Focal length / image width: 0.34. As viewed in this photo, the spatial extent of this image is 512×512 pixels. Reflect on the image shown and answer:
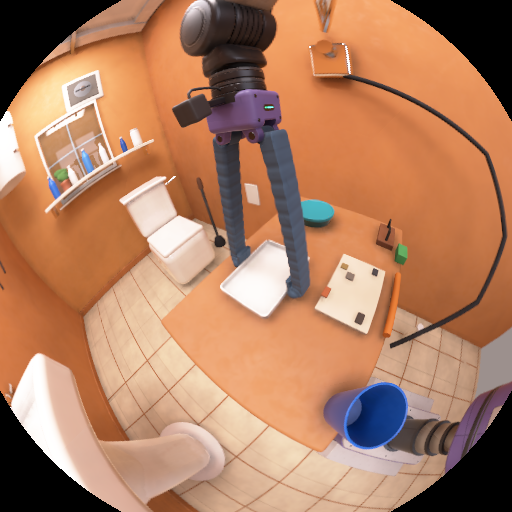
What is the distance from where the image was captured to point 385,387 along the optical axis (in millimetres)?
107

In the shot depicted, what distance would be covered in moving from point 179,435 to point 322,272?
1083 millimetres

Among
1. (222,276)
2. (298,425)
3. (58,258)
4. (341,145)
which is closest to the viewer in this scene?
(298,425)

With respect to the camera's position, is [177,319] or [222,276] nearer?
[177,319]

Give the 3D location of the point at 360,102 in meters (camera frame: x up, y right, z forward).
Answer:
(0.651, 0.443, 0.435)

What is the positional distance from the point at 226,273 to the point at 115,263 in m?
1.889

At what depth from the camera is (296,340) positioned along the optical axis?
265 millimetres

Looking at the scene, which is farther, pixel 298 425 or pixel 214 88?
pixel 298 425

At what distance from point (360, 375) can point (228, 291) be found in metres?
0.298

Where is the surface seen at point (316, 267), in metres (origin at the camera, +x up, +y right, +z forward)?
(-0.025, 0.133, 0.368)

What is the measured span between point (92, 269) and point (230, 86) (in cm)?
212.5

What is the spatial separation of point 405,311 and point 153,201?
2.219 m

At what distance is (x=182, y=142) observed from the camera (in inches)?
52.29

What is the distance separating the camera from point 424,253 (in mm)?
637

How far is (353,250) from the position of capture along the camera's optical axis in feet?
1.263

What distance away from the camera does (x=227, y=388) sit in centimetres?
22.0

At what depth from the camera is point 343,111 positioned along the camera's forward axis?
1.689ft

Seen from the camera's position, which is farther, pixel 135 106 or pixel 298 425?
pixel 135 106

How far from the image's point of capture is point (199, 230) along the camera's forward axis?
4.289 feet

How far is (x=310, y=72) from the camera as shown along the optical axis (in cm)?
44.5

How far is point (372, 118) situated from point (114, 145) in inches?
78.94

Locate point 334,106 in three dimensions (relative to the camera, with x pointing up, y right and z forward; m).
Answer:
(0.673, 0.353, 0.521)

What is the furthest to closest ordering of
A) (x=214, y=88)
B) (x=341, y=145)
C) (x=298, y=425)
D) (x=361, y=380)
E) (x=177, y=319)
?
1. (x=341, y=145)
2. (x=177, y=319)
3. (x=361, y=380)
4. (x=298, y=425)
5. (x=214, y=88)
